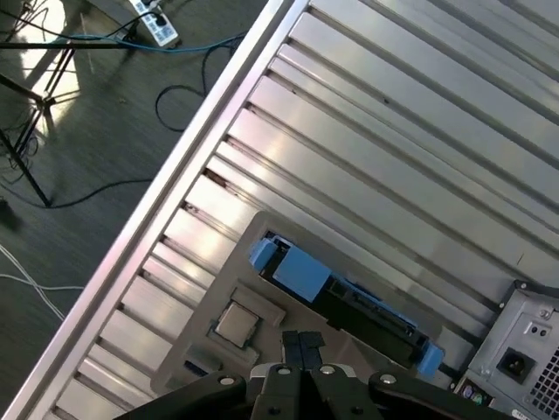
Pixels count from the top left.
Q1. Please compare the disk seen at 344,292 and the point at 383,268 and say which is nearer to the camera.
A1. It looks like the disk seen at 344,292 is nearer.

